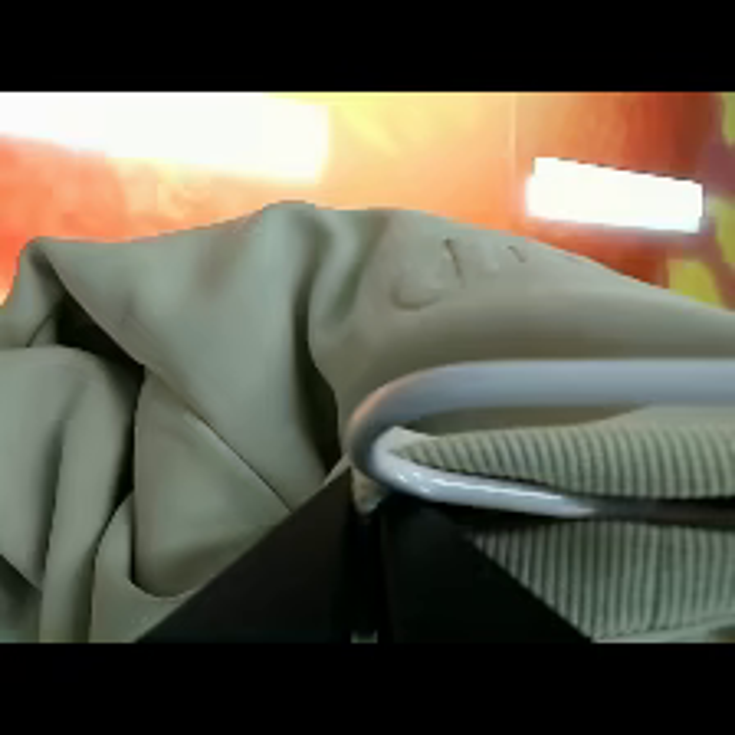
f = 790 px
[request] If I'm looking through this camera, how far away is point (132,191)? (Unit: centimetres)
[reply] 36.9 cm.
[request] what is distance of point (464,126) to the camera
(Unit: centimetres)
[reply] Point (464,126) sits about 47.2 cm away.
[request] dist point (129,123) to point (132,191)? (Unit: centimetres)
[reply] Around 3.2 cm, point to point.
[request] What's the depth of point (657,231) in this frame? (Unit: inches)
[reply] Close to 22.0 in.
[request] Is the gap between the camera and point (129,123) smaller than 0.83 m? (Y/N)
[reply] Y
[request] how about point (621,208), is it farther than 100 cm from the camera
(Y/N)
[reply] N
